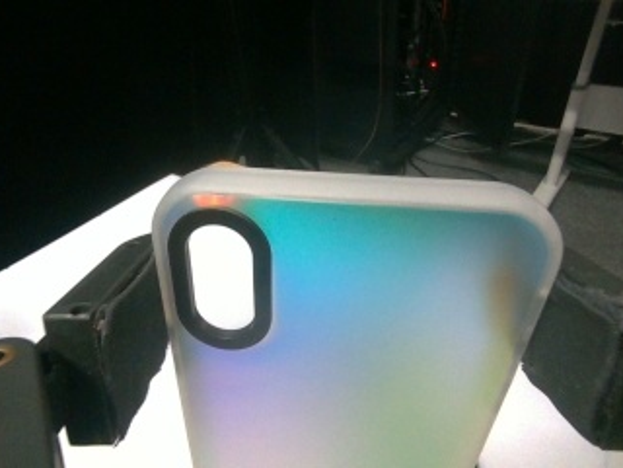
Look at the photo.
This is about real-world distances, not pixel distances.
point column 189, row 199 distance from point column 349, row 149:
66.7 inches
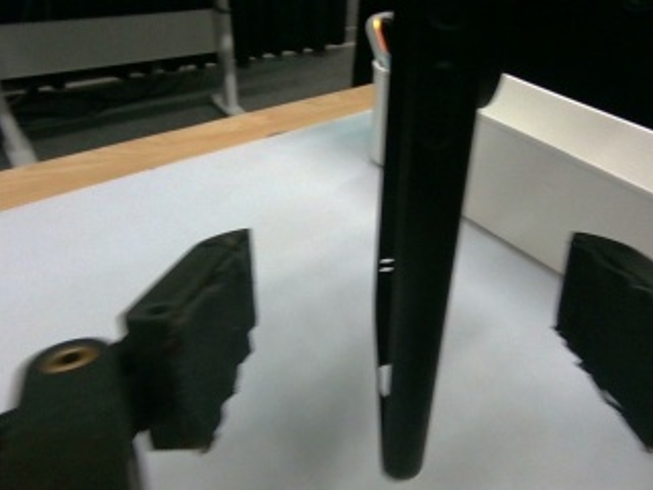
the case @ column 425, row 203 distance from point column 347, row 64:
102.1 inches
